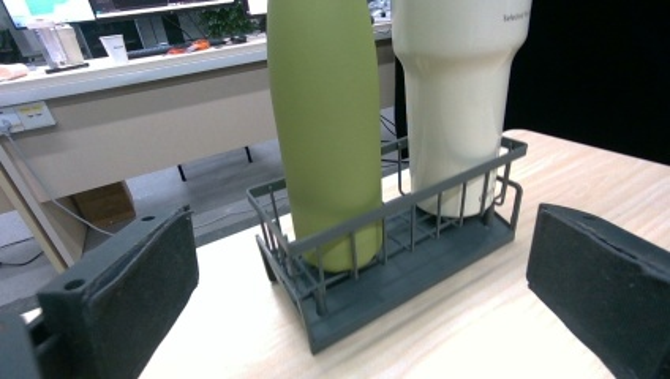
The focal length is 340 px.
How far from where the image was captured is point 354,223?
0.23m

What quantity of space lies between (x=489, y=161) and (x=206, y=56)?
1295mm

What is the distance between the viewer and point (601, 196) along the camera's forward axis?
39.9 cm

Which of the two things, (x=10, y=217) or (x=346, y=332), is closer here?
(x=346, y=332)

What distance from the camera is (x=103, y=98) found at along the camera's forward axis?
121.0 centimetres

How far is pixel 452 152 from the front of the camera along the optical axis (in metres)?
0.28

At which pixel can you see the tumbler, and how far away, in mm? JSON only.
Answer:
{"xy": [454, 95], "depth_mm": 254}

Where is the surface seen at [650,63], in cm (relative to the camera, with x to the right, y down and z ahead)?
(65.8, -26.3, 71.1)

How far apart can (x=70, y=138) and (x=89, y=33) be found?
300.3cm

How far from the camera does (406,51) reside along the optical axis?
0.26 m

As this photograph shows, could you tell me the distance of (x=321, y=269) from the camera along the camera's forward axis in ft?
0.79

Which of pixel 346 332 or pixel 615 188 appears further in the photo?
pixel 615 188

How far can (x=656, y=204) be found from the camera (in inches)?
14.75

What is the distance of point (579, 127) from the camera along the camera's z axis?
0.86 metres

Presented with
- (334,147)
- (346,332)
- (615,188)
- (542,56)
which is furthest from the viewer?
(542,56)

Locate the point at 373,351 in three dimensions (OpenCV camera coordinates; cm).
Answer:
(2.9, 12.0, 25.3)

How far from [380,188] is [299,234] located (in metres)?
0.07

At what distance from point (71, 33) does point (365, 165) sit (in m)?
1.67

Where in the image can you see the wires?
(372,217)
